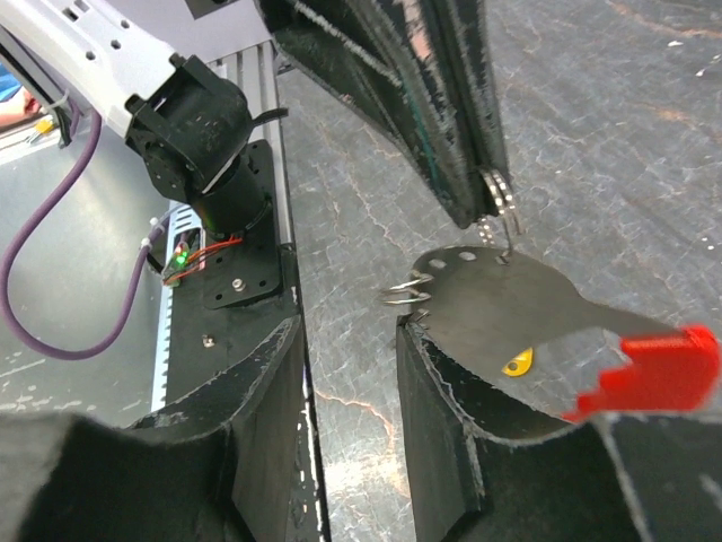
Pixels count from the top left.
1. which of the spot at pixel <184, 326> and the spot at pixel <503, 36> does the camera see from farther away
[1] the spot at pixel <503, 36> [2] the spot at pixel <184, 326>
1
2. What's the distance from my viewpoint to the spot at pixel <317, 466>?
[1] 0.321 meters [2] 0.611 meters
1
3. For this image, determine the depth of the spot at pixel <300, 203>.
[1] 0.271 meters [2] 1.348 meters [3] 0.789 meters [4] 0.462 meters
4
